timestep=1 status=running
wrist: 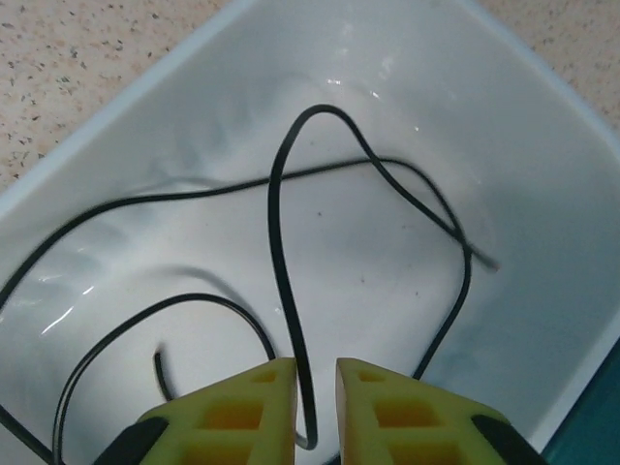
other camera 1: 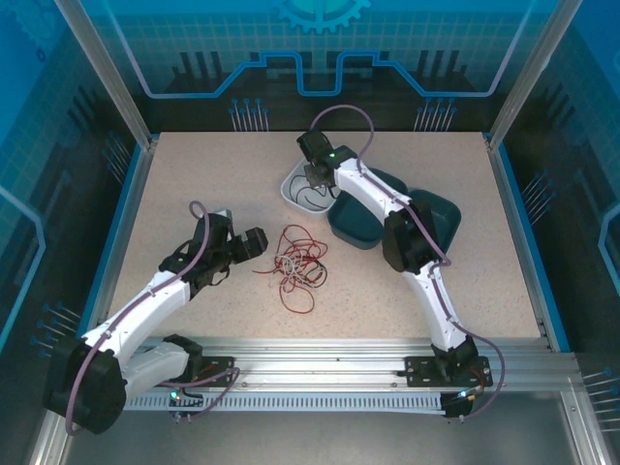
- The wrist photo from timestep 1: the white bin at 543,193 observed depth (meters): 0.153
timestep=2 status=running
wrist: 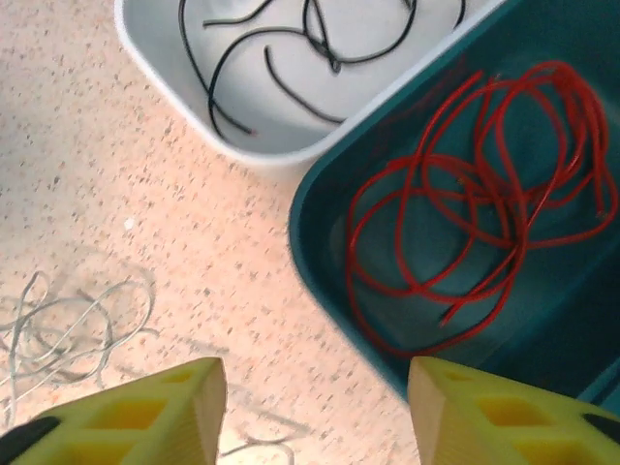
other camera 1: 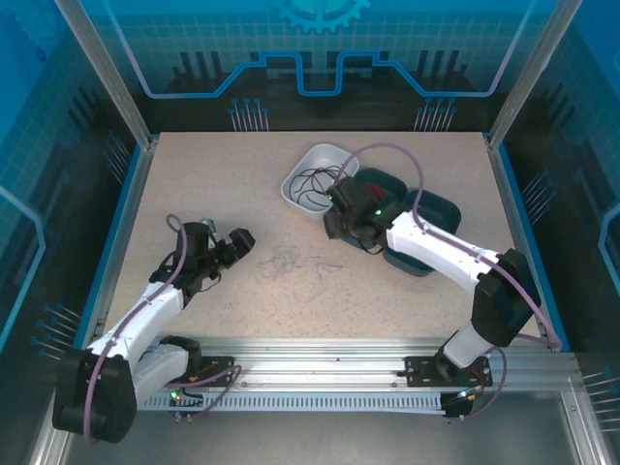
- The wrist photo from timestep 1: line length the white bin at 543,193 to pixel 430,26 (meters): 0.080
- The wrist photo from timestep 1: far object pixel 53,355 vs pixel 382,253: pixel 382,253
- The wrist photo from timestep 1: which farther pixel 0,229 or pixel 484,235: pixel 484,235
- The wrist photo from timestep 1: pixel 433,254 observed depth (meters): 0.179
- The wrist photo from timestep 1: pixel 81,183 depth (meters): 0.119
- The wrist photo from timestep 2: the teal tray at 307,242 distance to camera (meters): 0.200
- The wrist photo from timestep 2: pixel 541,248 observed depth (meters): 0.237
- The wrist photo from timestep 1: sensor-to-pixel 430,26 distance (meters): 0.141
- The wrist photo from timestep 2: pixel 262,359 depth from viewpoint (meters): 0.237
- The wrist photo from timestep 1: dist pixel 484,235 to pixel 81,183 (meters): 0.164
